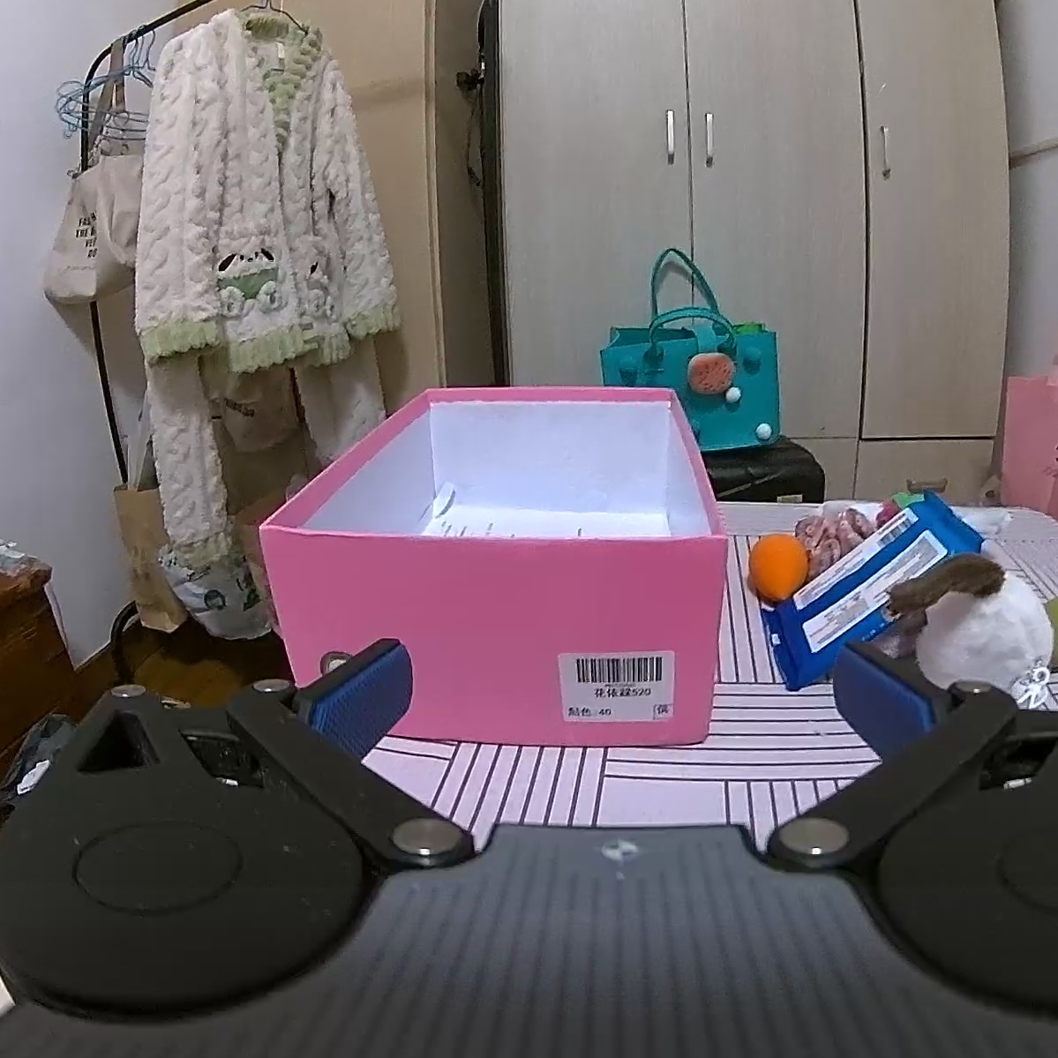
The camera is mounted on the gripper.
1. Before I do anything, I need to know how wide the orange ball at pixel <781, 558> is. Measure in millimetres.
Probably around 39 millimetres.
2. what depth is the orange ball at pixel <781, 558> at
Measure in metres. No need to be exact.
About 0.42 metres from the camera.
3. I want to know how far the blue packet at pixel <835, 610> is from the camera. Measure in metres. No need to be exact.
0.36 metres from the camera.
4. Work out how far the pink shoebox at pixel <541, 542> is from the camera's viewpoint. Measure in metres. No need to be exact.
0.26 metres from the camera.
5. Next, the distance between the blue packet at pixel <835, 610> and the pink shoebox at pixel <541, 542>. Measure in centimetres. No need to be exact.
roughly 19 centimetres
